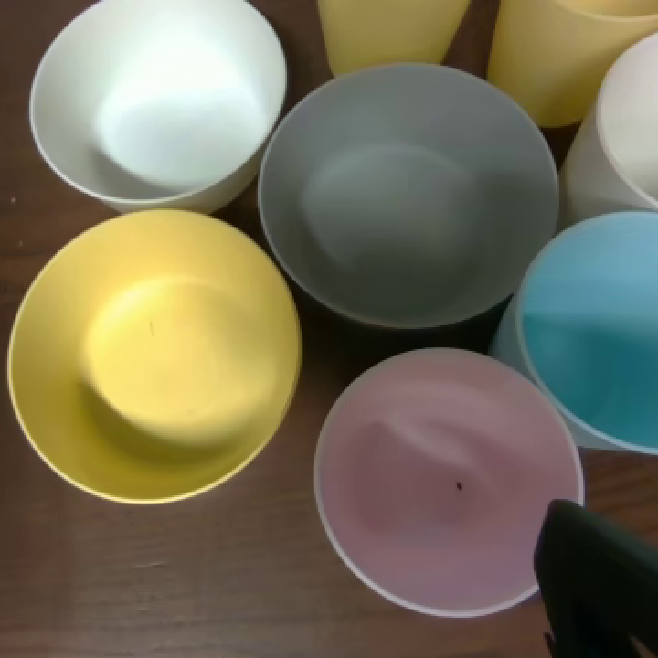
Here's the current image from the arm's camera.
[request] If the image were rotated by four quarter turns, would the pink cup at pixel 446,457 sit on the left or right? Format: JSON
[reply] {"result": "right"}
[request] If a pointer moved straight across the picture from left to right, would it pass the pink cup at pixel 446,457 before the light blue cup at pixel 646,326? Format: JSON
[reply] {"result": "yes"}
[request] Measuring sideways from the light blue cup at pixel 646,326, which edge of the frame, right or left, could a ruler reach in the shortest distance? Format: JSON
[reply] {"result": "right"}
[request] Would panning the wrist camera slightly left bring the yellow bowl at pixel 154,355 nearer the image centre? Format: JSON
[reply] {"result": "yes"}
